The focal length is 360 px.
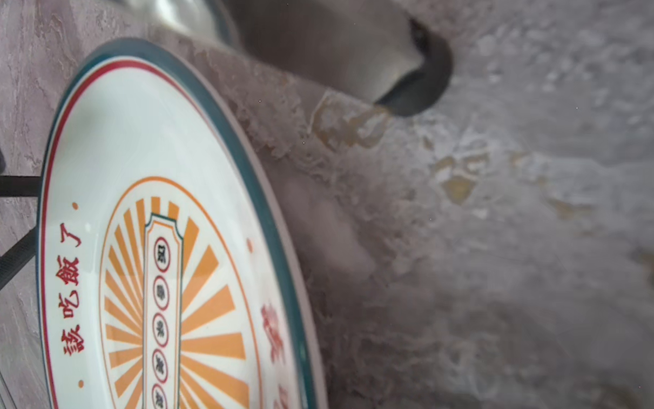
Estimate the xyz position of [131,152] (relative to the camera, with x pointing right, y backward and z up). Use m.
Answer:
(-0.078, -0.134, 0.019)

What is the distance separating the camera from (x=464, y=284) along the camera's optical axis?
7.7 cm

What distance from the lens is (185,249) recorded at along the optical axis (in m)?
0.120

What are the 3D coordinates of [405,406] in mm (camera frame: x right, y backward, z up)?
(17, -84, -42)

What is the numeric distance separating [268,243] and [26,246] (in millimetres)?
186

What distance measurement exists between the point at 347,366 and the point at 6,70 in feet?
1.325

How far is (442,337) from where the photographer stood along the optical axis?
0.080 m

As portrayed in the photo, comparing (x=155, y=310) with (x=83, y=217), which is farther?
(x=83, y=217)

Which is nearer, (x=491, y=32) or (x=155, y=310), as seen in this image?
(x=491, y=32)

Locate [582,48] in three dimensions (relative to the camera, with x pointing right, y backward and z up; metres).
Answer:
(0.040, -0.068, 0.023)

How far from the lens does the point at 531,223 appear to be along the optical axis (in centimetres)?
7.2

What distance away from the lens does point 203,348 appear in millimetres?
116

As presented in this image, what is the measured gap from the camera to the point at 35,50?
0.798 feet

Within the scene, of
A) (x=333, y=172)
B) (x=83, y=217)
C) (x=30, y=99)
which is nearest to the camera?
(x=333, y=172)

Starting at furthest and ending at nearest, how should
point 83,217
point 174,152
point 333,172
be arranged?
point 83,217 > point 174,152 > point 333,172

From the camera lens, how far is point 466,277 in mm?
77

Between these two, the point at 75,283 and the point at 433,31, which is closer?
the point at 433,31

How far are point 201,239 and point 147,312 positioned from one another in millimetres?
53

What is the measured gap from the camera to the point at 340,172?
94 millimetres

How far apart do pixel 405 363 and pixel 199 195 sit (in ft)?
0.244

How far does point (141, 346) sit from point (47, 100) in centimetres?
19.4

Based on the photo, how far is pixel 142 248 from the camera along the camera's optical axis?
13.9 centimetres
